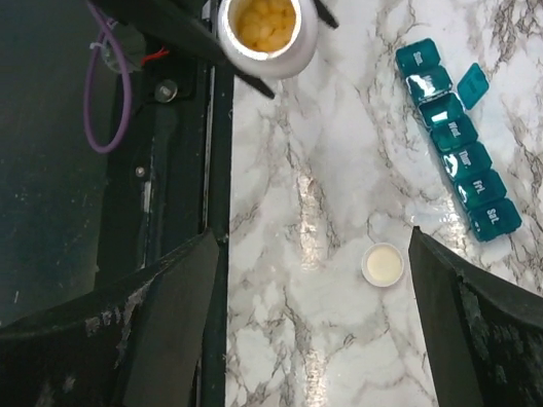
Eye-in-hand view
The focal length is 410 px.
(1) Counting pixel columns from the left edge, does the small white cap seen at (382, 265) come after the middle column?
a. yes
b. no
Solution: a
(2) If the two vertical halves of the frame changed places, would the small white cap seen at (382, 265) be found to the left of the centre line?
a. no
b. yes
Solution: b
